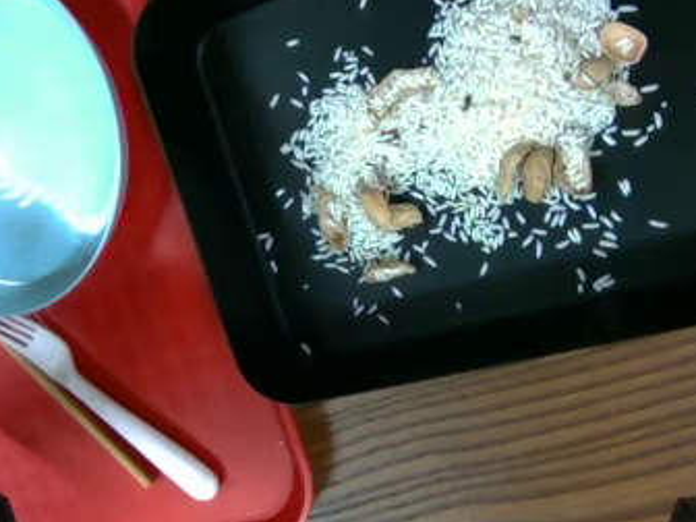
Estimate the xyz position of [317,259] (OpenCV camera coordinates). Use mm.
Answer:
(-14, 0, 323)

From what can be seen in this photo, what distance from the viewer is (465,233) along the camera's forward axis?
301 mm

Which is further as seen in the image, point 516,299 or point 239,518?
point 239,518

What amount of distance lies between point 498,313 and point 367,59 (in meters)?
0.13

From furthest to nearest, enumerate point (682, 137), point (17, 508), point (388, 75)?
point (17, 508) → point (388, 75) → point (682, 137)

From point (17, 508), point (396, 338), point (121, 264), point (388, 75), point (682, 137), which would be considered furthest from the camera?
point (17, 508)

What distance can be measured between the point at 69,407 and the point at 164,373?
0.07 metres

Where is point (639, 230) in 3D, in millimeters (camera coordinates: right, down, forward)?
(121, -12, 282)

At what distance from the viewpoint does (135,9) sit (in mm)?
311

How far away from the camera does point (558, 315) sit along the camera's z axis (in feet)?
0.97

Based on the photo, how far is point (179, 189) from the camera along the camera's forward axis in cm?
29.7

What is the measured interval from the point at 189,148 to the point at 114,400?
15.7cm

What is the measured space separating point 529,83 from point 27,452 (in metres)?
0.35

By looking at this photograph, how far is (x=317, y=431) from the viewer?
346 mm

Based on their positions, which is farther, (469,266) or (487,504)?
(487,504)

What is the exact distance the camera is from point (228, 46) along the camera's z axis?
313 mm

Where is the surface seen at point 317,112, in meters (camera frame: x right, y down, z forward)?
(-0.014, -0.067, 0.308)

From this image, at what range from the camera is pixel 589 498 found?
1.029 ft

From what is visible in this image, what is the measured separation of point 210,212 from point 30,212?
0.12m

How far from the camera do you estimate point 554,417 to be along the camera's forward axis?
31.1cm

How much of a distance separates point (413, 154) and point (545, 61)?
66 millimetres

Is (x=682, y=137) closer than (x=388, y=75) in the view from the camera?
Yes

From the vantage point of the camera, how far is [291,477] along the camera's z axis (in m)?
0.35
